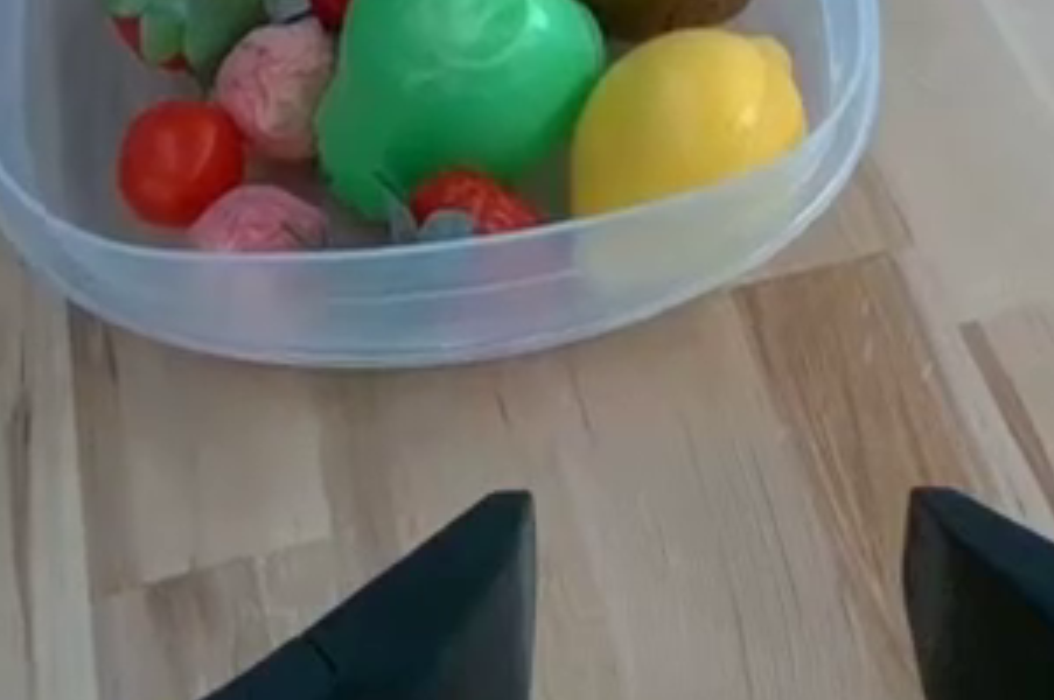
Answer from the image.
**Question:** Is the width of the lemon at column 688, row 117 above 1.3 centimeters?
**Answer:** yes

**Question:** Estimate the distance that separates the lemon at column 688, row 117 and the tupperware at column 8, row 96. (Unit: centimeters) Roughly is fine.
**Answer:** 13 centimeters

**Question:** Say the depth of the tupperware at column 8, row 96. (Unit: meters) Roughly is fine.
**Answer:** 0.21 meters

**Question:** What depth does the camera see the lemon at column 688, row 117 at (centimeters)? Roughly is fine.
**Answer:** 21 centimeters

